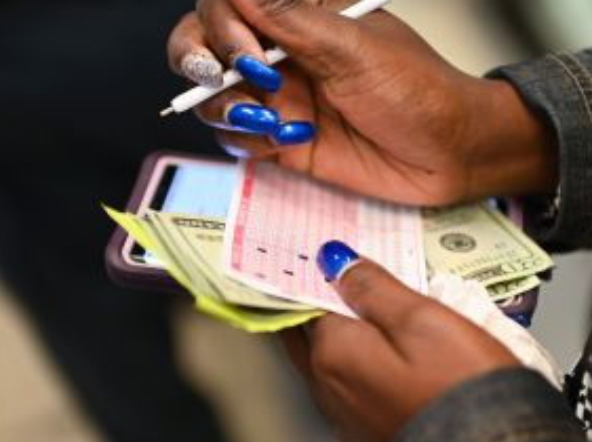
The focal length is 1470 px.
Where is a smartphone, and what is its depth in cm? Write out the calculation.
Position in the image: (211, 198)
Endpoints: (127, 207), (536, 291)
Apparent size = √((536 - 127)² + (291 - 207)²) = 418 px
Real size ≈ 15.4 cm
Distance from the camera = focal length · real size / apparent size = 1470 · 15.4 / 418 = 54.2 cm
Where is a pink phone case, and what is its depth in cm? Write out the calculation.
Position in the image: (167, 283)
Endpoints: (112, 236), (538, 291)
Apparent size = √((538 - 112)² + (291 - 236)²) = 430 px
Real size ≈ 14.8 cm
Distance from the camera = focal length · real size / apparent size = 1470 · 14.8 / 430 = 50.6 cm
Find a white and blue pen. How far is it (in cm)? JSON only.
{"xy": [270, 57], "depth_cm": 53.1}
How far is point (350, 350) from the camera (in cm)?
46.8
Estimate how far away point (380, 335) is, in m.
0.47
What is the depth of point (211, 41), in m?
0.53
